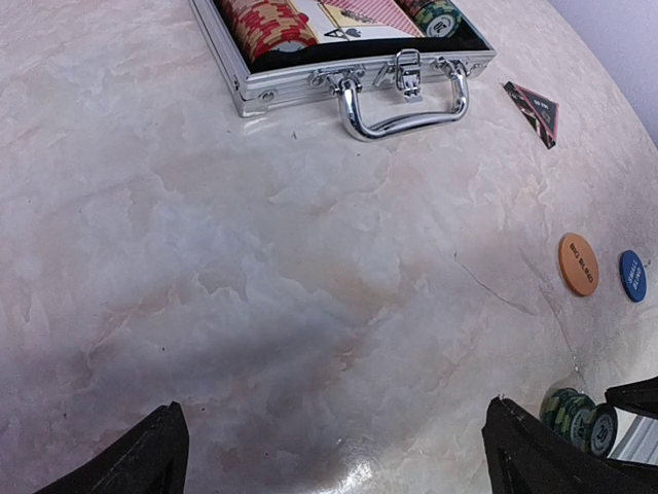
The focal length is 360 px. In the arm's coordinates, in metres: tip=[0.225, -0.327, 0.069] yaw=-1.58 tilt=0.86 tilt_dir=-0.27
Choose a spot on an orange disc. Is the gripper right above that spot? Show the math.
Orange disc: at (579, 265)
Where the gripper would land: (293, 410)
Offset right in the image ≈ 0.210 m
Offset up in the image ≈ 0.080 m
Image right, in the arm's axes = (cos(yaw), sin(yaw)) = (cos(-1.58), sin(-1.58)) = (-0.009, -1.000)
Image up, in the arm's axes = (-sin(yaw), cos(yaw)) = (1.000, -0.009)
Move = offset right × image right + offset up × image up = 0.210 × (-0.009, -1.000) + 0.080 × (1.000, -0.009) = (0.078, -0.211) m
New position = tip + move = (0.225, -0.327) + (0.078, -0.211) = (0.303, -0.538) m
Distance to move = √(0.078² + (-0.211)²) = 0.225 m
Lined up (within 0.02 m)? 0.225 ≥ 0.02, so no
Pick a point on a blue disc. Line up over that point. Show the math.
Blue disc: at (631, 270)
Where the gripper would land: (293, 410)
Offset right in the image ≈ 0.301 m
Offset up in the image ≈ 0.079 m
Image right, in the arm's axes = (cos(yaw), sin(yaw)) = (cos(-1.58), sin(-1.58)) = (-0.009, -1.000)
Image up, in the arm's axes = (-sin(yaw), cos(yaw)) = (1.000, -0.009)
Move = offset right × image right + offset up × image up = 0.301 × (-0.009, -1.000) + 0.079 × (1.000, -0.009) = (0.076, -0.302) m
New position = tip + move = (0.225, -0.327) + (0.076, -0.302) = (0.301, -0.629) m
Distance to move = √(0.076² + (-0.302)²) = 0.311 m
Lined up already (within 0.02 m)? 0.311 ≥ 0.02, so no
